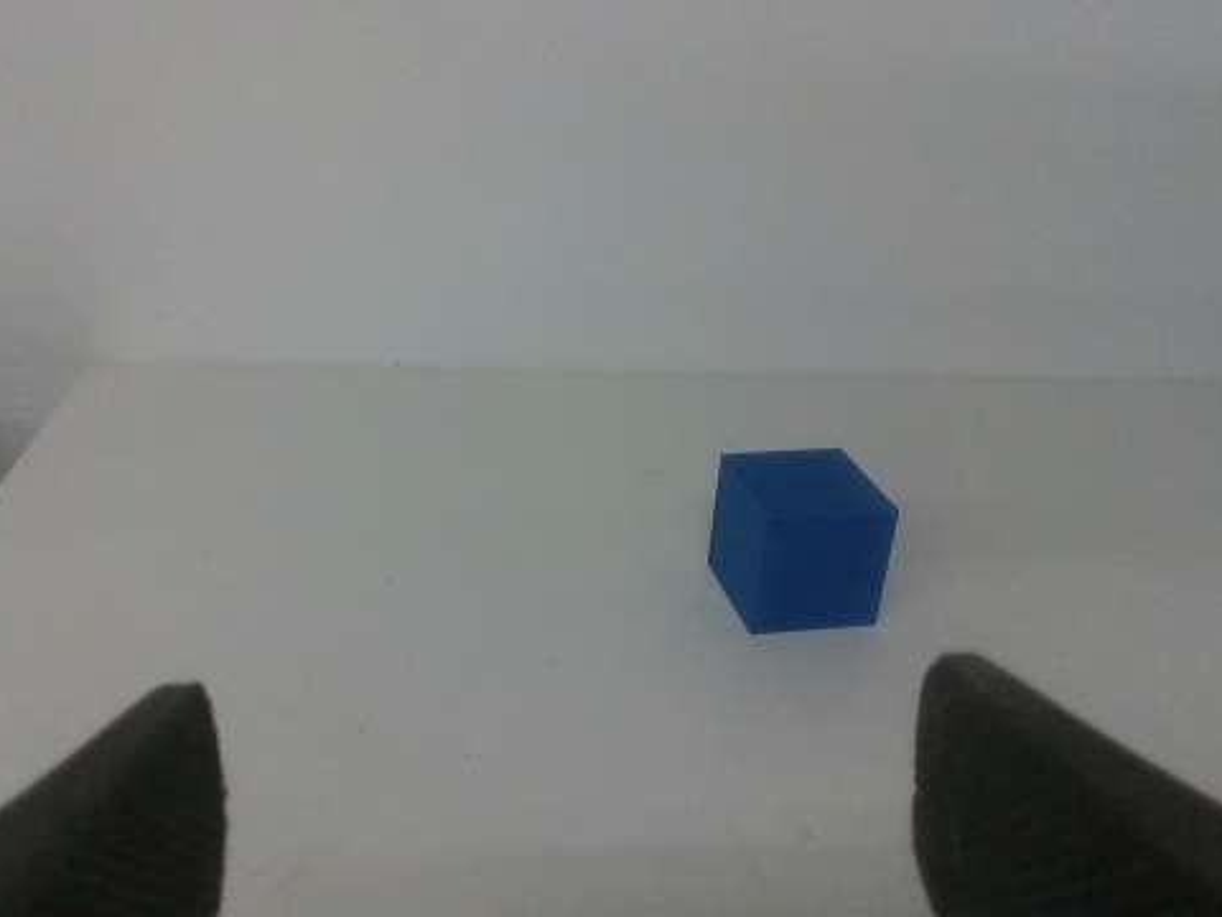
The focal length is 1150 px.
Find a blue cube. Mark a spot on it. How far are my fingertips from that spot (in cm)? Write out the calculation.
Where the fingertips would meet: at (579, 759), depth ≈ 11.9 cm
Blue cube: at (805, 520), depth ≈ 41.8 cm
Ahead = object depth - fingertip depth = 41.8 - 11.9 = 29.9 cm
Right of the fingertips ≈ 9.2 cm
Down from the fingertips ≈ -0.9 cm
Distance = √(ahead² + right² + down²) = √(29.9² + 9.2² + (-0.9)²) = 31.3 cm
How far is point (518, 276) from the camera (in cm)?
64.4
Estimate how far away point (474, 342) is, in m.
0.664
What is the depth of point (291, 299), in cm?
64.7
